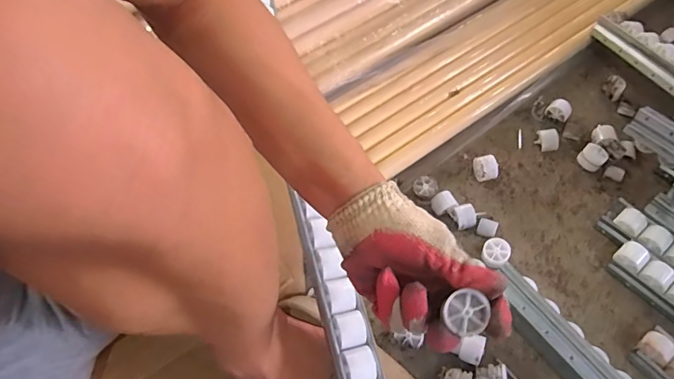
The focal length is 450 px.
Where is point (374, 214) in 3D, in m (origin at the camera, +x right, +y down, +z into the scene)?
(0.031, 0.020, 0.349)

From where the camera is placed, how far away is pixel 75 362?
1.461ft

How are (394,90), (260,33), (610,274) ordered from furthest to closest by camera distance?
(394,90) > (610,274) > (260,33)

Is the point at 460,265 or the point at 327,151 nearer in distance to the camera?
the point at 460,265

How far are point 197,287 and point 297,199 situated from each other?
25.9 cm

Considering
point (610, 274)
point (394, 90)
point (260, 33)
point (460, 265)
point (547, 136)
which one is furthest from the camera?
point (394, 90)

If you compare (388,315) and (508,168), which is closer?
(388,315)

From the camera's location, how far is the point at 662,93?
24.37 inches

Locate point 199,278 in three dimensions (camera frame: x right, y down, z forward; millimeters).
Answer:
(-69, 47, 245)

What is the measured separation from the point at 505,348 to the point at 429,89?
41.9 cm

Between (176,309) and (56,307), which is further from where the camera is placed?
(56,307)

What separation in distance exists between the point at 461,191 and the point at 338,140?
1.082ft

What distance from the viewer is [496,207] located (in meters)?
0.612

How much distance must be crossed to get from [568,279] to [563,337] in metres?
0.106

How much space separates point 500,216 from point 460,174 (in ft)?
0.299

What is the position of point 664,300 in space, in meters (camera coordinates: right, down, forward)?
(0.391, 0.131, 0.476)

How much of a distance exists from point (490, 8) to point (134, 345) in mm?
753

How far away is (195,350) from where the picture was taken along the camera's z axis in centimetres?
55.0

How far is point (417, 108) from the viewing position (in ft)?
2.353

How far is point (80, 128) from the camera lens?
16.2cm

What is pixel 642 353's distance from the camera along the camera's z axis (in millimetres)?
443

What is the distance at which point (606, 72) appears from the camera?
70.6 centimetres

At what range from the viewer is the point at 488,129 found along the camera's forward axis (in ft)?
2.249
